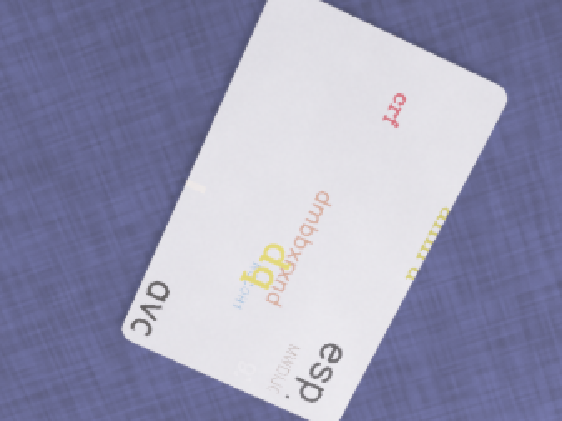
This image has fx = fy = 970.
Input: Estimate the distance that separates the spot at pixel x=221, y=145 and the spot at pixel x=516, y=240. Report lengths in centimetres. No need to be exact. Leave out the unit.
Output: 7
Input: What's the distance to the card seen at x=311, y=207 from the camera position, in centimetres? No need to be exact. Leave out the unit.
Output: 21
Input: Give the depth of the spot at pixel x=516, y=240 relative to the camera. Report lengths in centimetres. No need to be exact. Leave out the unit.
Output: 21
Input: Quick one: depth of the spot at pixel x=288, y=331, in centimetres? No need to be exact. Leave out the unit.
Output: 22
